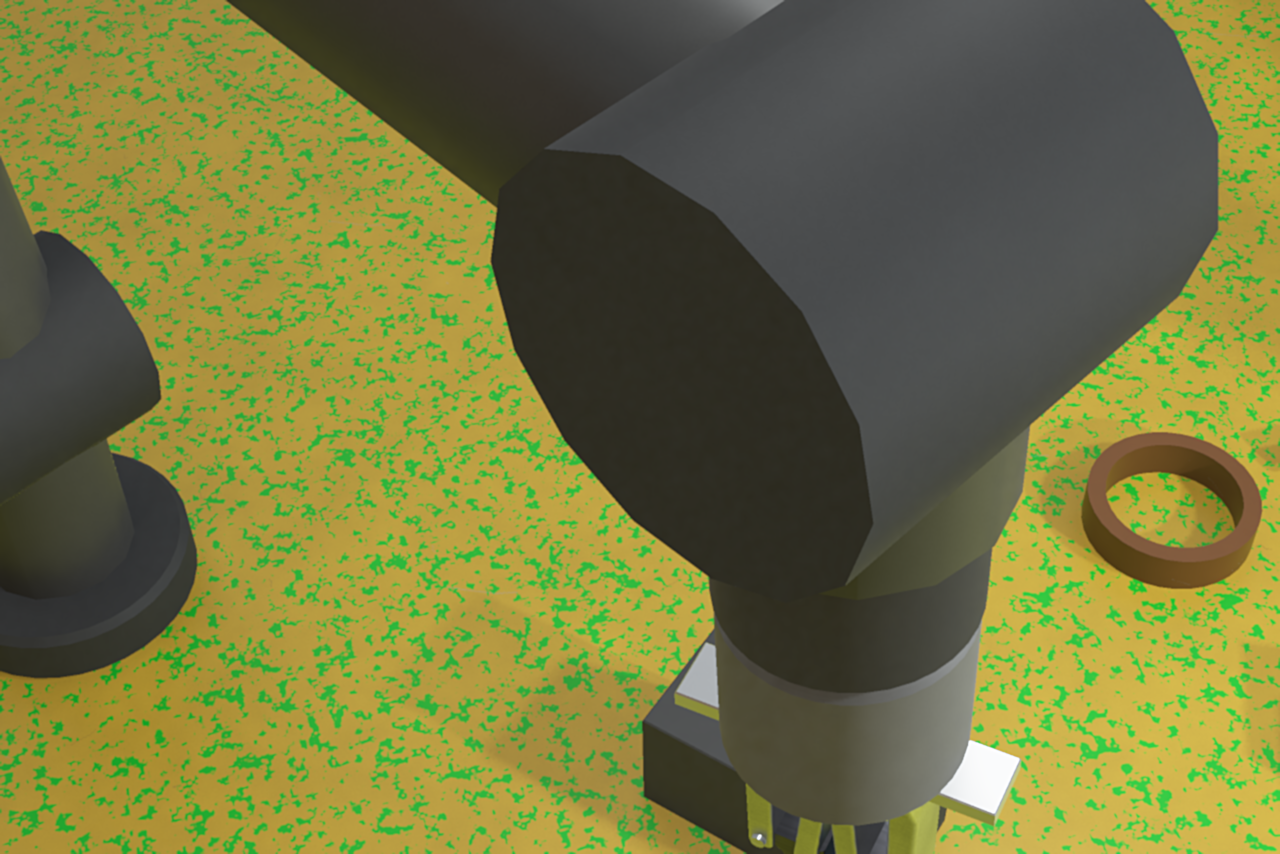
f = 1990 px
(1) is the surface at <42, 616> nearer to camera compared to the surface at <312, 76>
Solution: yep
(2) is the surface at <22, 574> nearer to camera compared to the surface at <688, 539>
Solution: nope
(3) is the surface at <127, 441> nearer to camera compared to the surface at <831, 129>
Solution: nope
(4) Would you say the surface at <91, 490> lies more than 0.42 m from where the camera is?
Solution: yep
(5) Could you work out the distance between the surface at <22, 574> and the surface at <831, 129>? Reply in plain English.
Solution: My estimate is 0.772 m.
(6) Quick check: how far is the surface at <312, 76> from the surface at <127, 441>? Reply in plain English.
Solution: My estimate is 0.359 m.
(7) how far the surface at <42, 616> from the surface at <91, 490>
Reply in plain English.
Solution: approx 0.079 m
